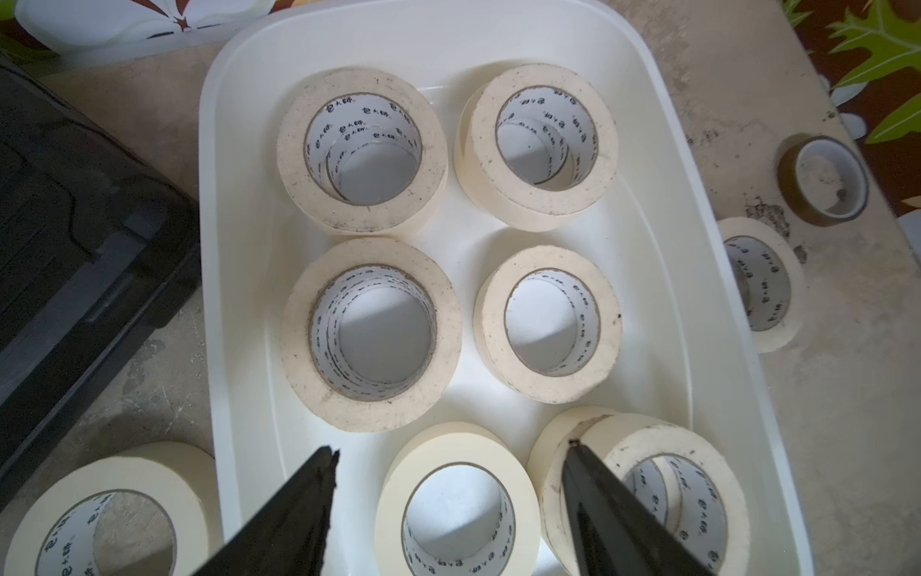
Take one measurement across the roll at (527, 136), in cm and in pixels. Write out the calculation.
Physical span ≈ 11.4 cm
Edges: (490, 81), (579, 213)
Apparent span = sqrt((579 - 490)^2 + (213 - 81)^2) = 159 px
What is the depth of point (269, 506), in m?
0.070
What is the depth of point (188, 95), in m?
0.295
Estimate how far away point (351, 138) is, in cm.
27.8
